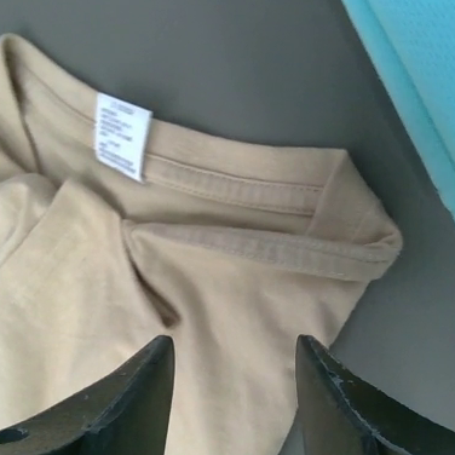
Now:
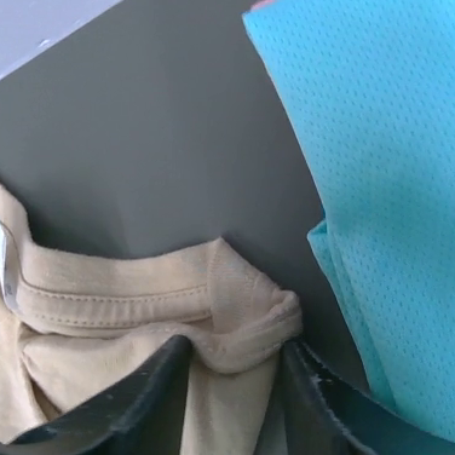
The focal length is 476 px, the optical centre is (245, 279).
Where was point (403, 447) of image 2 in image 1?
on the gripper
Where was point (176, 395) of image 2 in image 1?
on the gripper
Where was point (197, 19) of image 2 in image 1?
out of view
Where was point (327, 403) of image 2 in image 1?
on the gripper
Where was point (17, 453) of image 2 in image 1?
on the gripper
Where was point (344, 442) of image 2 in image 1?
on the gripper
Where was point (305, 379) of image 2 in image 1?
on the gripper
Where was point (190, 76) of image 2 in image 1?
out of view
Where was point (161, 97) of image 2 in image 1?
out of view
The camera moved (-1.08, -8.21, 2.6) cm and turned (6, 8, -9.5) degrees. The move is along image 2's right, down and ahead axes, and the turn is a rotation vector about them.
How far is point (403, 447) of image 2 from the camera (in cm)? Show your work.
Match in image 1: it moves with the camera, so can't triangulate
Depth ≈ 6.9 cm
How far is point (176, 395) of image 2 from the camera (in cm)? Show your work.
Match in image 1: it moves with the camera, so can't triangulate
Depth ≈ 11.6 cm
